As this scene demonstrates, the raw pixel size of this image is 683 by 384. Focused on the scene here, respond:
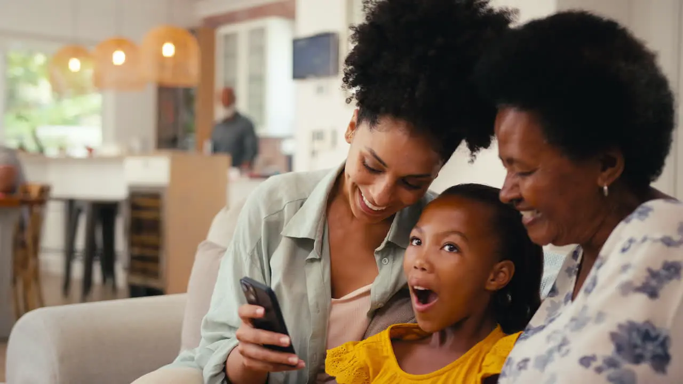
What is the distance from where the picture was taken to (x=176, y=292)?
5.23 m

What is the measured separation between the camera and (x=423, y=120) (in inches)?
49.9

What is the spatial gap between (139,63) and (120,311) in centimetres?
431

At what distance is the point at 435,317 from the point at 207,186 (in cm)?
433

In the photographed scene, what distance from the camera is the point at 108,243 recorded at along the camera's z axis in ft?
19.4

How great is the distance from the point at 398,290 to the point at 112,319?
0.81 m

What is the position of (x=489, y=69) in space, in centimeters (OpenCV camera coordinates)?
(21, -17, 101)

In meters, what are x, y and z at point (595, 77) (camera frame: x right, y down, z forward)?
(0.31, -0.14, 0.89)

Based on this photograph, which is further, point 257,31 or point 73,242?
point 257,31

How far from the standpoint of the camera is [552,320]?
94 centimetres

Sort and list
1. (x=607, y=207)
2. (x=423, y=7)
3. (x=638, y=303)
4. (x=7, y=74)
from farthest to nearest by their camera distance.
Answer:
(x=7, y=74), (x=423, y=7), (x=607, y=207), (x=638, y=303)

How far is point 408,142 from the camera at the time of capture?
50.2 inches

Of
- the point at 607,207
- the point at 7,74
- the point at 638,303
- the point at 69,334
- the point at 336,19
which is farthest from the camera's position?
the point at 7,74

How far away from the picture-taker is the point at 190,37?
5.56m

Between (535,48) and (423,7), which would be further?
(423,7)

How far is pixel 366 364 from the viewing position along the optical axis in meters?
1.28

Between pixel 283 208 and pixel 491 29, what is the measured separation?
1.85 ft

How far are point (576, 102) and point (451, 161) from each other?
2.67 m

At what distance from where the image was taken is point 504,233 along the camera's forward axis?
1.24 metres

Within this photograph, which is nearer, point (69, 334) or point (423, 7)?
point (423, 7)

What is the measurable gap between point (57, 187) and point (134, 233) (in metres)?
2.09

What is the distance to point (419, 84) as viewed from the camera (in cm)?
124

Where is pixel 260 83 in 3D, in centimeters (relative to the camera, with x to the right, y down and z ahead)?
(-93, -124, 830)
